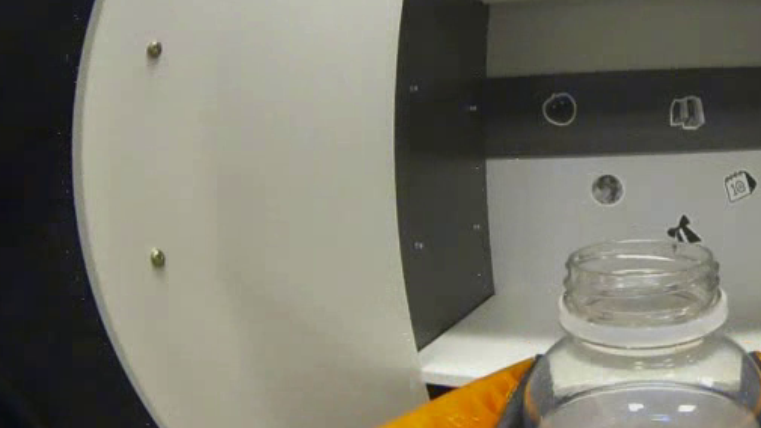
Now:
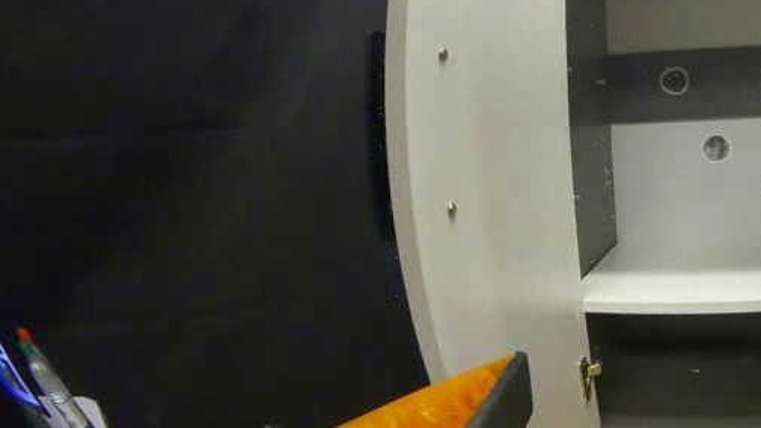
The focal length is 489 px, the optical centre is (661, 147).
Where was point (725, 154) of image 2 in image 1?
[617, 196]
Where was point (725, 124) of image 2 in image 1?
[619, 161]
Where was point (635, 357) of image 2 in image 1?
hidden
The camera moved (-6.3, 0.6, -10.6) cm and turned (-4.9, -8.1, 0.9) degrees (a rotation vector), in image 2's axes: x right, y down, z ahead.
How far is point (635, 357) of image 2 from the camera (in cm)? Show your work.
Match in image 1: hidden, so can't triangulate
Depth ~ 67.2 cm
